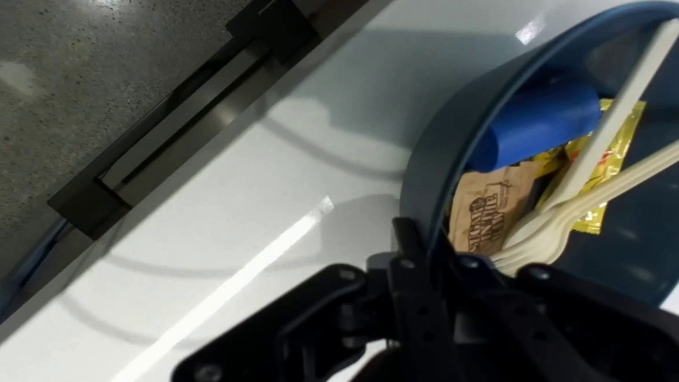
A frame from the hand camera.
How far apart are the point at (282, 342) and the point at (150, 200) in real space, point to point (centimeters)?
~13.9 centimeters
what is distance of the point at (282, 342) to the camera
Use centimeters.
~9.4 centimeters
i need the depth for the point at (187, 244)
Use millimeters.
~201 millimeters
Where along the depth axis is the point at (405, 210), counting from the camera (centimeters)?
~18.7 centimeters
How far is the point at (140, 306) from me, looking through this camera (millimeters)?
~207 millimeters
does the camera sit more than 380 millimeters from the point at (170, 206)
No
